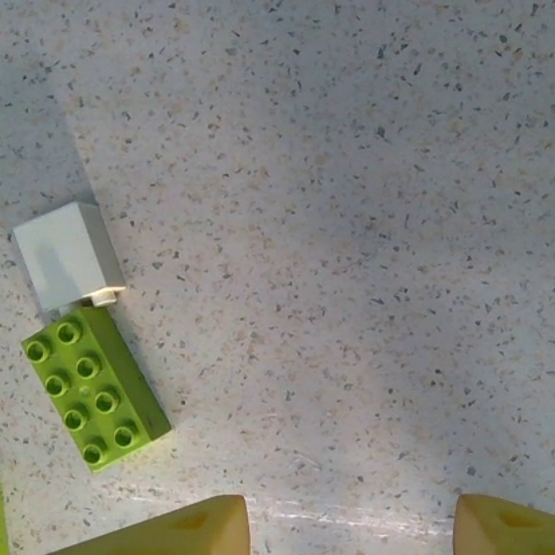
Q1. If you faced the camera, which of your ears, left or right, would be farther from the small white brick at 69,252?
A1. left

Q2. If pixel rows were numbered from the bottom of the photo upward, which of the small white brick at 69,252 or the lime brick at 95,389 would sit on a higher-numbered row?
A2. the small white brick

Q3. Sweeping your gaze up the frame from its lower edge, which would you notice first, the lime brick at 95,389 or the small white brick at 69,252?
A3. the lime brick

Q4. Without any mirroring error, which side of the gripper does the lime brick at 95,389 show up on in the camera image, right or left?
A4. left

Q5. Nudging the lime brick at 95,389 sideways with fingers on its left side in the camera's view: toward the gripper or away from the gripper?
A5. toward the gripper

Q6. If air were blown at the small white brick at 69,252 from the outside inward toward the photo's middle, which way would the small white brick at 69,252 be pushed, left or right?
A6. right

